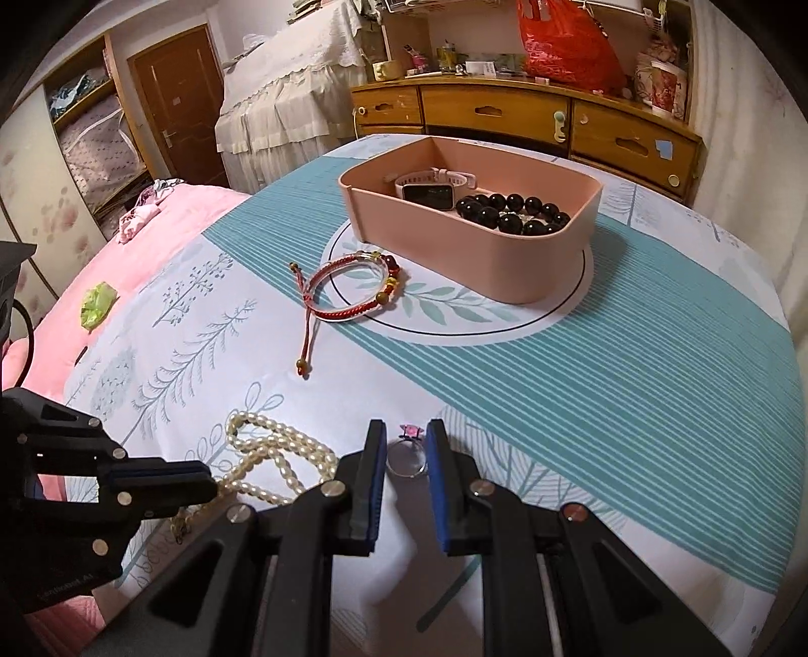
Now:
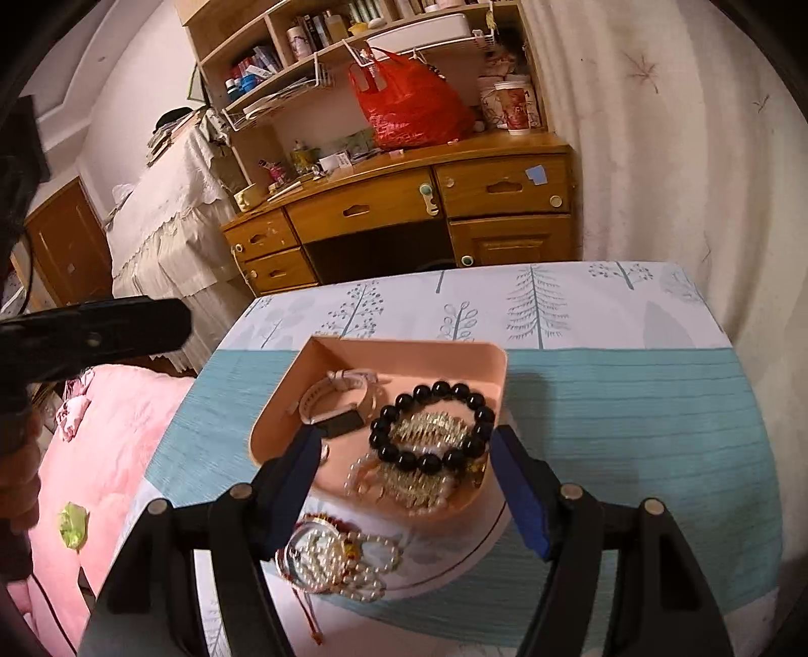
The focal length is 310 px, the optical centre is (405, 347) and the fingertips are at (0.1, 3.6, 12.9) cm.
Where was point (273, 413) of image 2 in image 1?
[371, 173]
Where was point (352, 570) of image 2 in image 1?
[383, 301]
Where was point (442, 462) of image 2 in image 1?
[522, 226]
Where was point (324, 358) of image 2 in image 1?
[433, 157]
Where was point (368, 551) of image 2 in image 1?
[409, 293]
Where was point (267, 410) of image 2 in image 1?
[367, 165]
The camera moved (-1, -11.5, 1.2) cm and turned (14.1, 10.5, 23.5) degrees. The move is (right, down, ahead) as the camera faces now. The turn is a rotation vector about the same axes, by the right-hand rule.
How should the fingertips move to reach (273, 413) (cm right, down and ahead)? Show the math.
In image 1: (371, 173)
Lens distortion: too large to triangulate
Estimated depth ≈ 23.2 cm
Right of the camera ≈ -10.7 cm
Down from the camera ≈ 5.3 cm
From the fingertips = (right, down, depth) - fingertips = (-10.7, 5.3, 23.2) - (0.1, 3.6, 12.9) = (-10.8, 1.7, 10.3) cm
Would the fingertips close on that exact spot? no
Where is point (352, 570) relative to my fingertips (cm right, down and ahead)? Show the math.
In image 1: (383, 301)
Lens distortion: too large to triangulate
Estimated depth ≈ 16.4 cm
Right of the camera ≈ -3.5 cm
Down from the camera ≈ 14.7 cm
From the fingertips = (right, down, depth) - fingertips = (-3.5, 14.7, 16.4) - (0.1, 3.6, 12.9) = (-3.6, 11.1, 3.5) cm
Would the fingertips close on that exact spot? no
